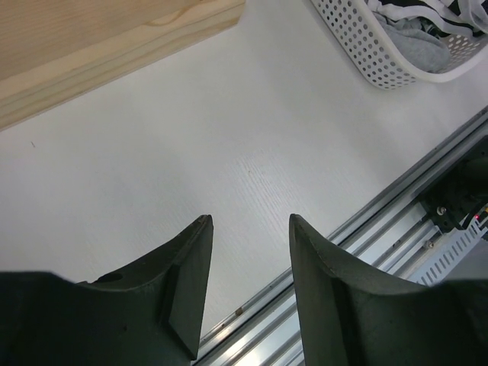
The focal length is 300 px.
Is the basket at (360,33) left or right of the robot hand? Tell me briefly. From what I can see, right.
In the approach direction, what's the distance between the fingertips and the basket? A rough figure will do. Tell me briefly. 32 cm more.
